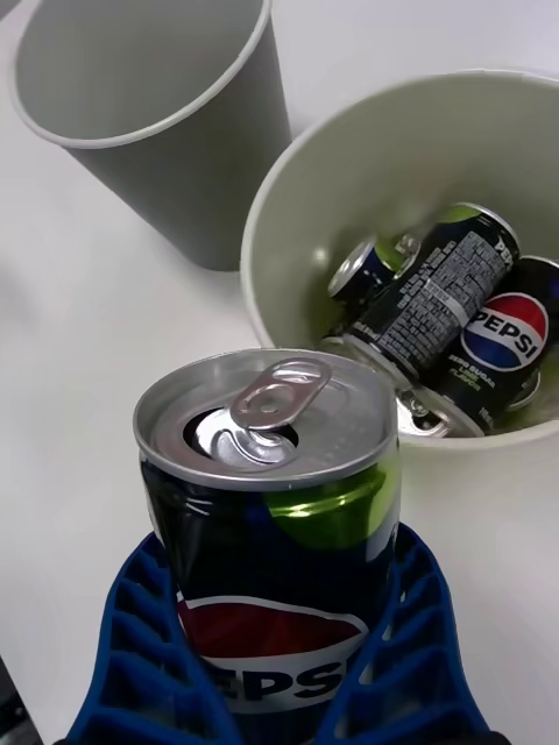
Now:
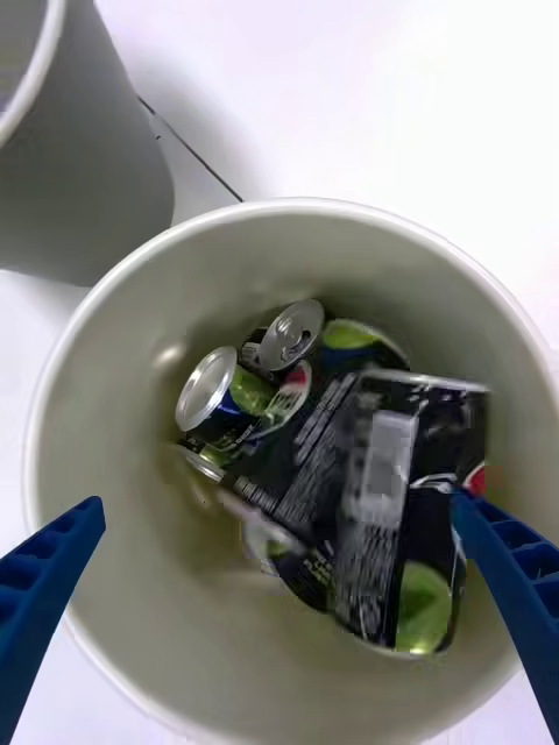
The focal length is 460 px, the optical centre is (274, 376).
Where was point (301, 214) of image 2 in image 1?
[434, 80]
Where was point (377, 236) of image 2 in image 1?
[492, 89]
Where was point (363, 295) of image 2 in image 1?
[478, 182]
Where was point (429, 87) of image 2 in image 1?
hidden
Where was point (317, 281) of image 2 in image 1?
[439, 179]
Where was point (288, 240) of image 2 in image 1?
[422, 118]
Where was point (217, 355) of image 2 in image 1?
[361, 244]
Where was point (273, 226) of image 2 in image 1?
[413, 98]
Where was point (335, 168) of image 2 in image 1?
hidden
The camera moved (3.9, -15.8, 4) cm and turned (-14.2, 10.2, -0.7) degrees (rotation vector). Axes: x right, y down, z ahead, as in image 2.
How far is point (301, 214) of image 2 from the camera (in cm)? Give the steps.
In image 1: (434, 80)
Lens distortion: small
With the camera's turn undone = (434, 80) rotated by (14.2, -10.2, 0.7) degrees = (376, -91)
Parallax in y = -91 - 214 = -305 px
Pixels from centre = -91 - 376 = -467 px
Depth = (focal length * move down - pixels from centre * move ahead) / parallax = (460 * (-15.8) - (-467) * 4) / (-305) = (-7268 - (-1868)) / (-305) = -5400 / (-305) = 17.7 cm
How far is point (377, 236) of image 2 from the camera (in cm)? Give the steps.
In image 1: (492, 89)
Lens distortion: small
With the camera's turn undone = (492, 89) rotated by (14.2, -10.2, 0.7) degrees = (437, -68)
Parallax in y = -68 - 236 = -304 px
Pixels from centre = -68 - 376 = -444 px
Depth = (focal length * move down - pixels from centre * move ahead) / parallax = (460 * (-15.8) - (-444) * 4) / (-304) = (-7268 - (-1776)) / (-304) = -5492 / (-304) = 18.1 cm
